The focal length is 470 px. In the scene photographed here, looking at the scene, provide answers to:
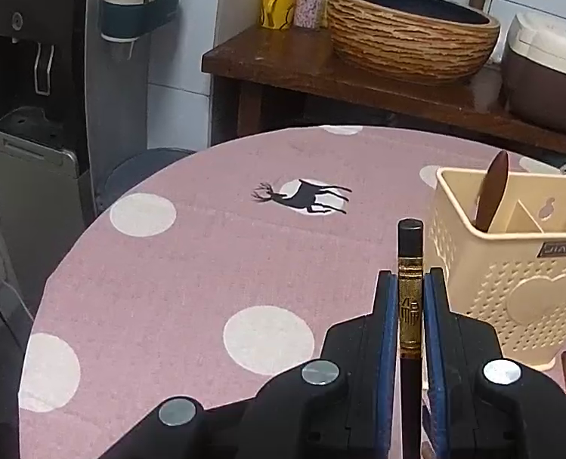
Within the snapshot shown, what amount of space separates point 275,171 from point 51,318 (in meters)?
0.312

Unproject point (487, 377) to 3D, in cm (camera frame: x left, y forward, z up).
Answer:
(-3.4, 7.3, -2.7)

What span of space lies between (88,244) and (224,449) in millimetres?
385

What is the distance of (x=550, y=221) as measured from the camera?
12.05 inches

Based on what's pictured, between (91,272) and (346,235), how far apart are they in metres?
0.252

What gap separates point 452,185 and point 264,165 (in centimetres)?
30.9

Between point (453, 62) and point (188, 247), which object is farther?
point (453, 62)

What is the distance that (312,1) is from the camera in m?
1.045

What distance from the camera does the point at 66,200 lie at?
89.9 centimetres

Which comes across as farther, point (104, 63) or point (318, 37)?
point (318, 37)

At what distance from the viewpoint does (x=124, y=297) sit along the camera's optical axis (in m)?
0.376

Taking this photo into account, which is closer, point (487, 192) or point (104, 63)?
point (487, 192)

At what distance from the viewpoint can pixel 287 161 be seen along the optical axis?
0.574 meters

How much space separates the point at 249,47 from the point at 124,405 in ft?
2.645

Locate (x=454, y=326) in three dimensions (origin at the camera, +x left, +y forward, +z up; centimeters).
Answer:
(-3.6, 9.3, -2.2)

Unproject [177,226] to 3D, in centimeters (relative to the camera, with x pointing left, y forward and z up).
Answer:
(10.6, 45.5, 0.1)

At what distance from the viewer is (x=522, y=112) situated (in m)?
0.767

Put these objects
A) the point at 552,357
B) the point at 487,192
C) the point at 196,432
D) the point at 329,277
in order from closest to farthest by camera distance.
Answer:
the point at 196,432 < the point at 487,192 < the point at 552,357 < the point at 329,277

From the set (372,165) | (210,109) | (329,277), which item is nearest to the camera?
(329,277)

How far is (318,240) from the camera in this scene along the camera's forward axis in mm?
459

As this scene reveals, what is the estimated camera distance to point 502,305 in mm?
267

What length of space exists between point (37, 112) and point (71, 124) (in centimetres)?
11.4

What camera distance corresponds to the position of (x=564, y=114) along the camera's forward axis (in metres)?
0.717
